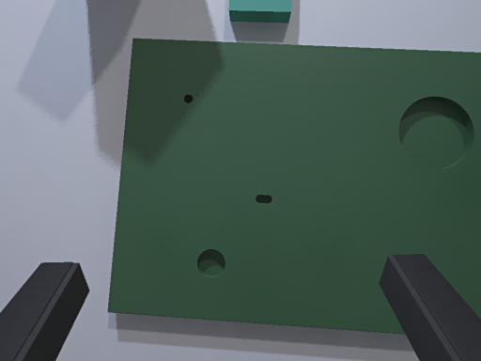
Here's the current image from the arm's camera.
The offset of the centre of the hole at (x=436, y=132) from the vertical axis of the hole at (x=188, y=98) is 12.1 cm.
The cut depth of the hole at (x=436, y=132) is 0.5 cm.
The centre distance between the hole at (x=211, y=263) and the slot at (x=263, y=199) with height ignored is 3.9 cm.
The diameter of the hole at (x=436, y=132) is 3.6 cm.
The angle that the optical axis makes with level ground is 85 degrees.
